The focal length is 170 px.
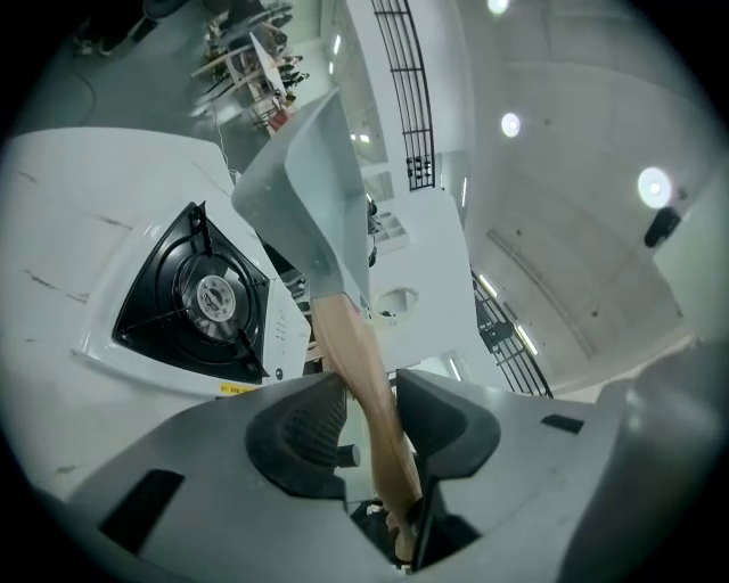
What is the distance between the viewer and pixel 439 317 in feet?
6.89

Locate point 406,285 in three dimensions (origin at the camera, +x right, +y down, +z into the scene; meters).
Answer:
(0.555, -0.059, 2.451)

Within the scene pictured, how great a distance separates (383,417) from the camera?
0.09 metres

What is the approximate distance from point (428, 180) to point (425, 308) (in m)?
4.27

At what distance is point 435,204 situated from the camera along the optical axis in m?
3.64

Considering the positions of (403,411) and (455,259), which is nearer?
(403,411)

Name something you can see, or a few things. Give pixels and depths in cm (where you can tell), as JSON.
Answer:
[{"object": "burner", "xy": [201, 297]}, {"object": "handle", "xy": [361, 370], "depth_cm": 9.2}]

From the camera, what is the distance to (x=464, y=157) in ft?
13.63

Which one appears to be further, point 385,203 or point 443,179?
point 443,179

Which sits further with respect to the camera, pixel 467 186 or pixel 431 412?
pixel 467 186

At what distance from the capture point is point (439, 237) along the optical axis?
2912 mm

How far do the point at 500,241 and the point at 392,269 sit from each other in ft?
17.79

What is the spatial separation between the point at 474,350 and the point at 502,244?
4.41 meters

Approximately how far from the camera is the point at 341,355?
9.4 centimetres

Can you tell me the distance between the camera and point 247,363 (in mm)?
218

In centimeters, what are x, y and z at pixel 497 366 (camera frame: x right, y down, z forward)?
(258.4, 153.8, 279.5)

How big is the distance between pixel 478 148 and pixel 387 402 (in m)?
6.28

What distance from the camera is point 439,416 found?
6.4 cm
